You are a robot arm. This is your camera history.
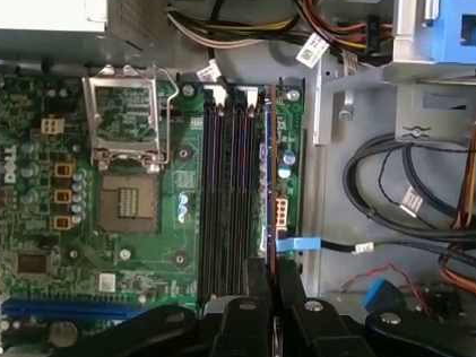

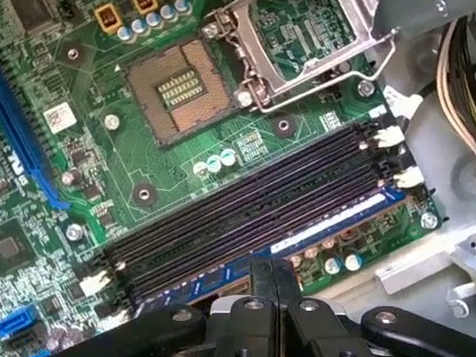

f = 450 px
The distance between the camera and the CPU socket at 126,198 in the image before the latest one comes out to 31.2 cm.
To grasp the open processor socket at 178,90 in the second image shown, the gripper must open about 3.9 cm.
